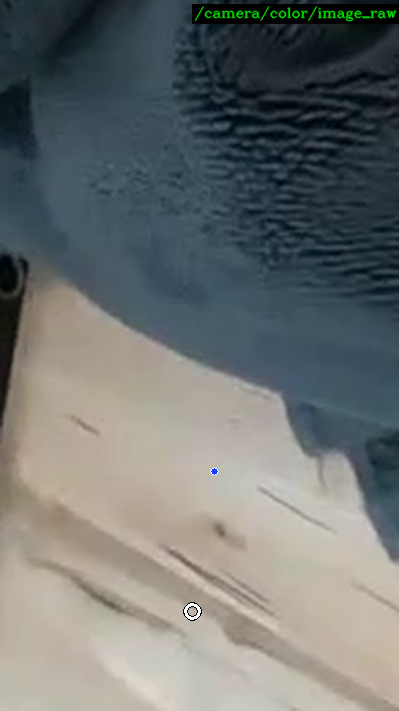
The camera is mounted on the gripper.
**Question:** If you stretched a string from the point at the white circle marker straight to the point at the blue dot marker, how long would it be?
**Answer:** About 5.3 centimetres

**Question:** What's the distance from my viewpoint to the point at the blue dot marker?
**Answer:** About 33.2 centimetres

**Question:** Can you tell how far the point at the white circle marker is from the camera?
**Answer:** About 34.2 centimetres

